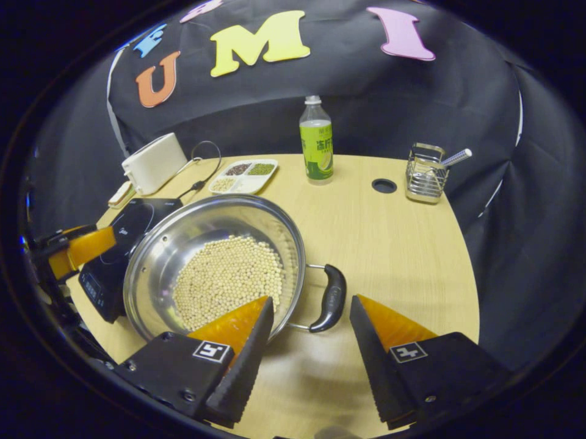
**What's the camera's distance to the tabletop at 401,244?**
277 millimetres

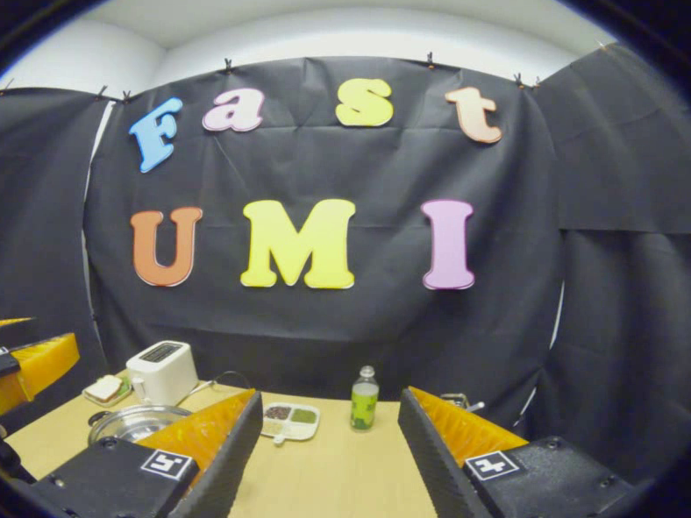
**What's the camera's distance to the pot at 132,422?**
369 millimetres

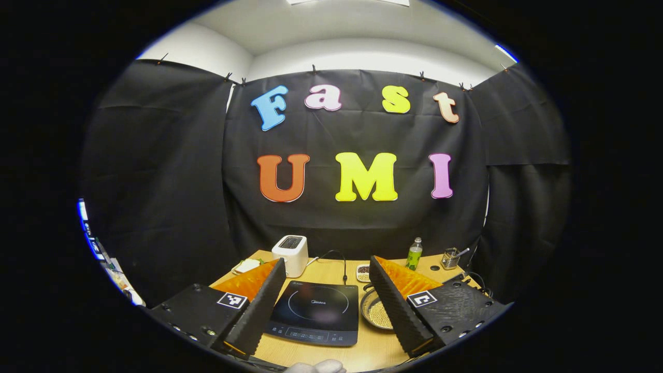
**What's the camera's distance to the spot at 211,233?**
756 millimetres

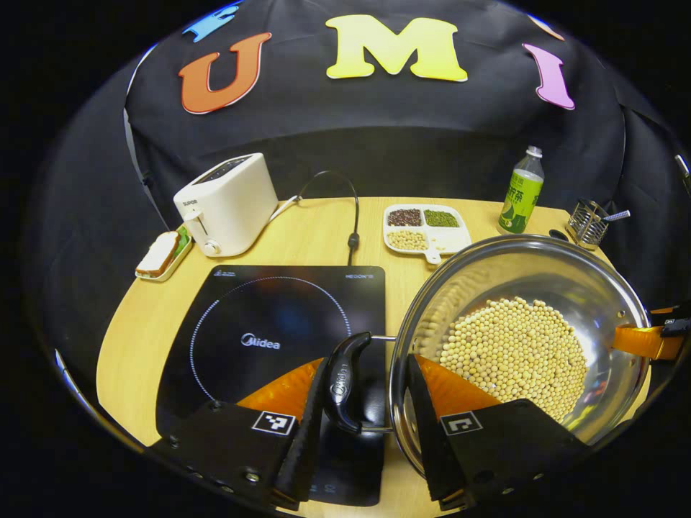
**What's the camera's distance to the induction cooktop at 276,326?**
240 millimetres

